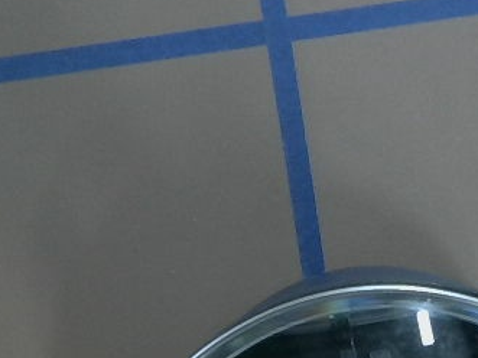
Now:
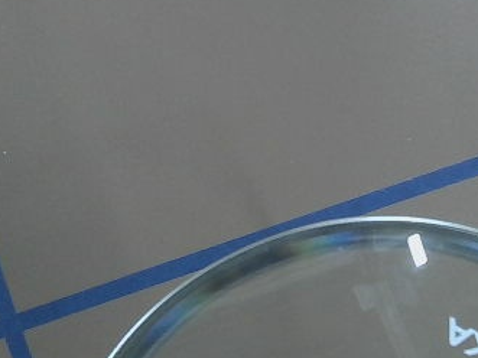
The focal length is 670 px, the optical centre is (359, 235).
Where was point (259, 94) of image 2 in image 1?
out of view
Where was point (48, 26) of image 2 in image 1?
out of view
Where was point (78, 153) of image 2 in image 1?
out of view
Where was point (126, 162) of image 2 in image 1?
out of view
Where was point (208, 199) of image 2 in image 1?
out of view
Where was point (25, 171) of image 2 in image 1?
out of view
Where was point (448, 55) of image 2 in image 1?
out of view
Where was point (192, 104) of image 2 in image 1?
out of view
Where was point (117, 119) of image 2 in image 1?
out of view
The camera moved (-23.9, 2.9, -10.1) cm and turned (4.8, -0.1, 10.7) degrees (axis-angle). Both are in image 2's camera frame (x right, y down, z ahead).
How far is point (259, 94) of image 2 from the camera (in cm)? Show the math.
In image 1: out of view, so can't triangulate
Depth by eye: about 36.8 cm
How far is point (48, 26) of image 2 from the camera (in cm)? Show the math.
In image 1: out of view, so can't triangulate
Depth by eye: about 36.4 cm
